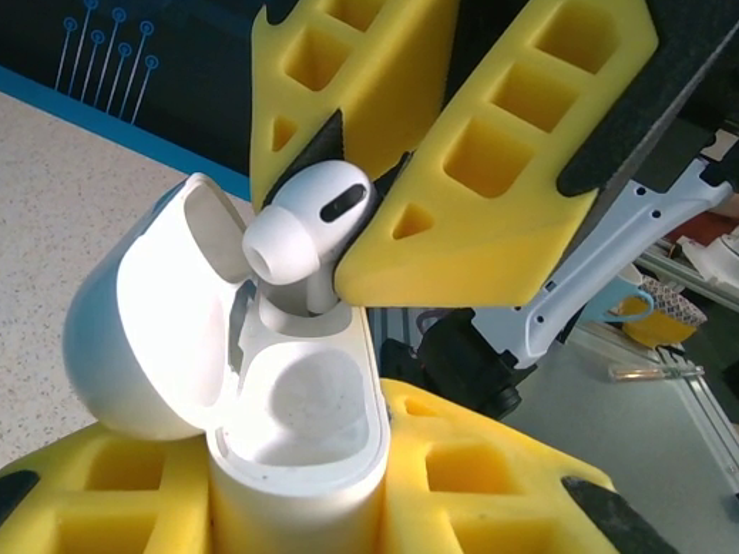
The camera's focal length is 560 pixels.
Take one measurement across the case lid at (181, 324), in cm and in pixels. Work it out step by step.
Actual size ≈ 2.4 cm
Opposite edges: (107, 256), (238, 377)
Size in the image = √((238 - 107)² + (377 - 256)²) = 178 px
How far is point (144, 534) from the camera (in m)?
0.061
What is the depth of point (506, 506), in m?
0.061
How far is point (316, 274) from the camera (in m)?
0.087
